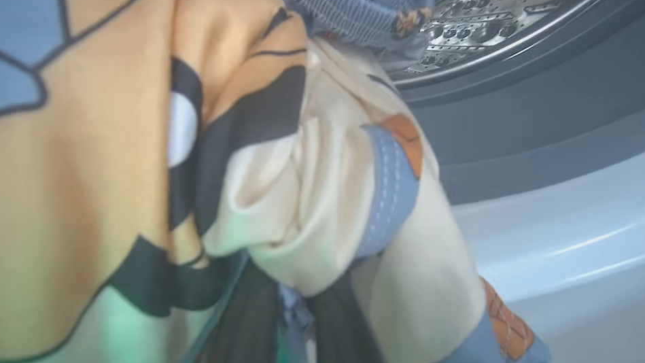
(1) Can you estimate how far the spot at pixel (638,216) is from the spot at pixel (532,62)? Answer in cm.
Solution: About 9.5 cm.
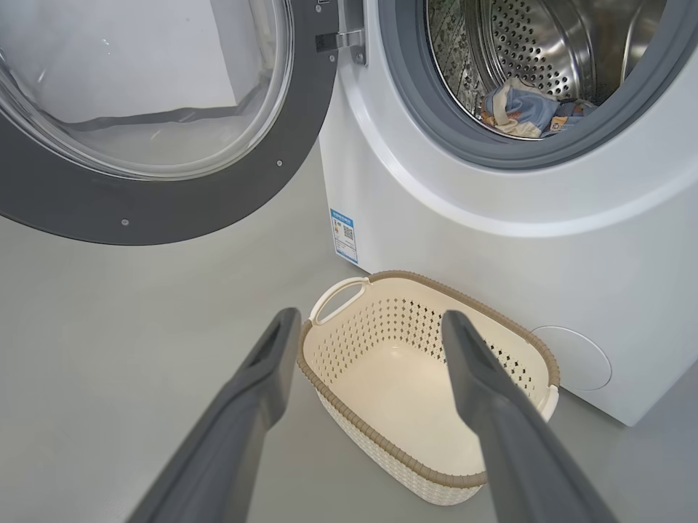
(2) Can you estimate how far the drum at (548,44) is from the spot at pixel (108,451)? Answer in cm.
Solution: About 89.8 cm.
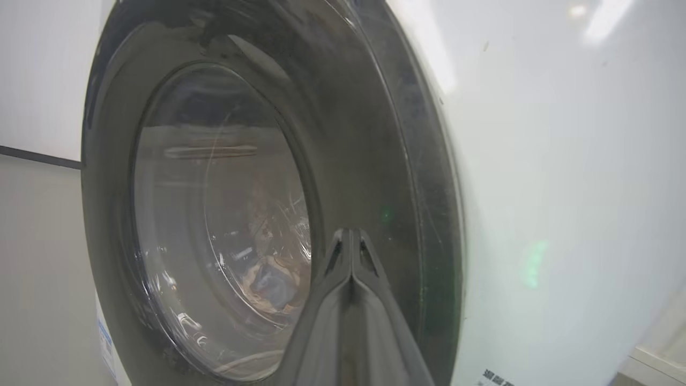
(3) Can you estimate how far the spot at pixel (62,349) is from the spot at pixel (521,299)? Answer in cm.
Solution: About 77.7 cm.
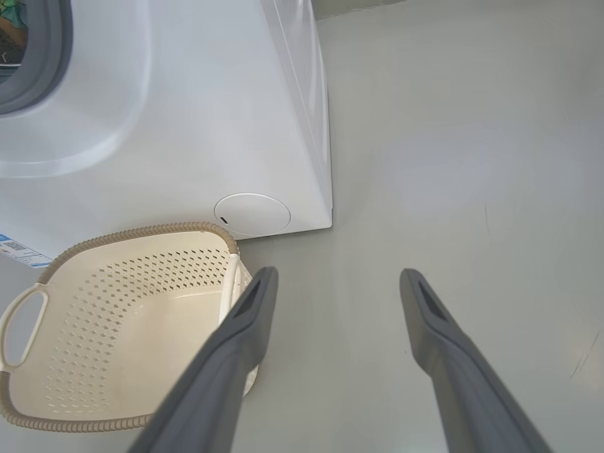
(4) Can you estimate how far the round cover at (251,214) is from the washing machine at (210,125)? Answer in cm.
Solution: About 14.9 cm.
